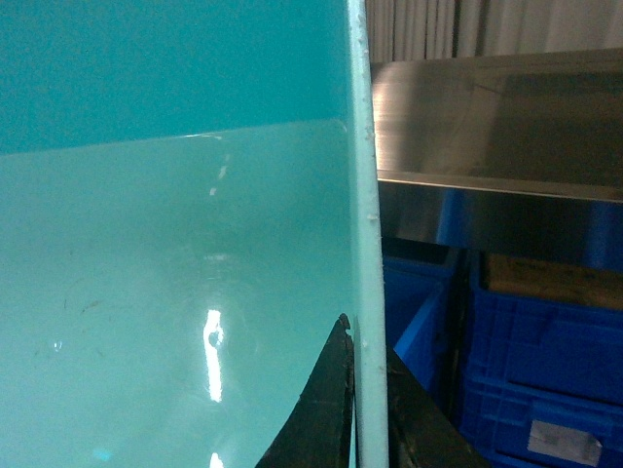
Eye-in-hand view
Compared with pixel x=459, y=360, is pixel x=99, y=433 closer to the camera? yep
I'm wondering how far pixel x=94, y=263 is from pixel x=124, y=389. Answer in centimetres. 6.1
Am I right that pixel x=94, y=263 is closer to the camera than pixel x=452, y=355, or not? yep
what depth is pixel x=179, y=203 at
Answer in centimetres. 18.6
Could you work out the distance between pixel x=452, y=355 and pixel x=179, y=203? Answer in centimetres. 66.4
